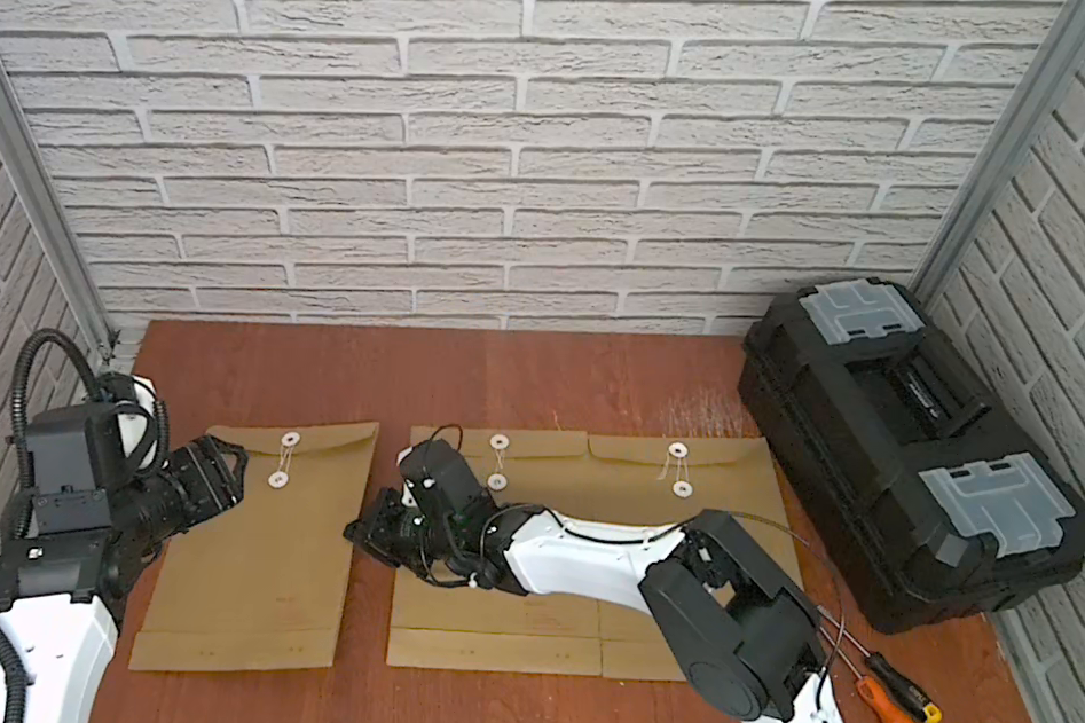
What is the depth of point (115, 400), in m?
0.689
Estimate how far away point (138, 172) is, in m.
1.065
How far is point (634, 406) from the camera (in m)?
1.160
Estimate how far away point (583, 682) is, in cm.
90.1
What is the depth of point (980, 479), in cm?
87.1
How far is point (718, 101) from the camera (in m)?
0.984
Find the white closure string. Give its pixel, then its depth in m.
(676, 452), 1.096 m
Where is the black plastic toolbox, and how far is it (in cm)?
(863, 408), 93.9 cm
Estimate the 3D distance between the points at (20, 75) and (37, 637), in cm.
74.8
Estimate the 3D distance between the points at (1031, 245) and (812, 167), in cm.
26.5
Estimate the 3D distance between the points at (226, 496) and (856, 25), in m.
0.836
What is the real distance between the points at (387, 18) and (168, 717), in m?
0.788
